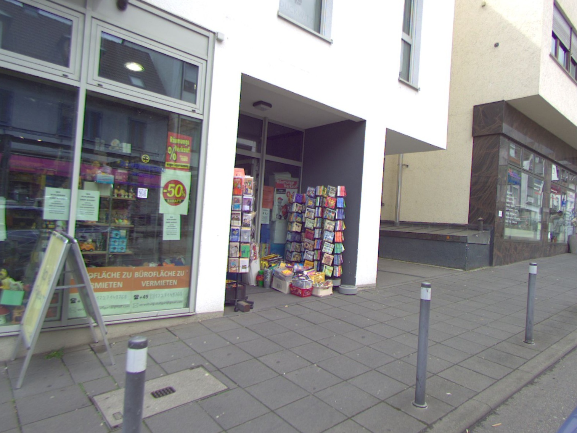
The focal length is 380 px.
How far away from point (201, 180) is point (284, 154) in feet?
13.3

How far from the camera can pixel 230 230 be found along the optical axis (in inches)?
204

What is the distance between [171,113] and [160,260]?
3.46m

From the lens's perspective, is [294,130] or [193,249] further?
[294,130]

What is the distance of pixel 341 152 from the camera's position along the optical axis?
7060 millimetres

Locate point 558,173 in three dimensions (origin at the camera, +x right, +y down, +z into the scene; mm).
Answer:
(11558, -1753, 16178)

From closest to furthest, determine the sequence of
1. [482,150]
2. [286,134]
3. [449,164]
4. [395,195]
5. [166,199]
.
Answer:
1. [166,199]
2. [286,134]
3. [482,150]
4. [449,164]
5. [395,195]

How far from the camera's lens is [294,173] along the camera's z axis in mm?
8192

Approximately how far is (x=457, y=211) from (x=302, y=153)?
583 centimetres

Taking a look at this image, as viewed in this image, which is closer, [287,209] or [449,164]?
[287,209]

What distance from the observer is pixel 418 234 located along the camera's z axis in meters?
10.5

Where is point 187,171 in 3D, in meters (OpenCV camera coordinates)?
(-1.21, -0.52, 4.55)

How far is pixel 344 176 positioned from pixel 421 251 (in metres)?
4.58

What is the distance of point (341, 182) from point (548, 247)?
9966 millimetres

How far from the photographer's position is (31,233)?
22.6ft

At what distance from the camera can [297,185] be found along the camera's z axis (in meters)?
7.96

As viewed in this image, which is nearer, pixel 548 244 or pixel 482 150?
pixel 482 150

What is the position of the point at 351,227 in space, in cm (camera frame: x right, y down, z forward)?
(114, 18, 682)

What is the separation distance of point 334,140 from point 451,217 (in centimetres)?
585

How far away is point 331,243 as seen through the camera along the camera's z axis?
653 cm

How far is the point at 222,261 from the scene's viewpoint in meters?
4.91

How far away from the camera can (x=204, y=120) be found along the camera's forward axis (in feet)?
15.2

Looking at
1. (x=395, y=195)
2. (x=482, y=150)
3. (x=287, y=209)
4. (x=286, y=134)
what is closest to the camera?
(x=287, y=209)
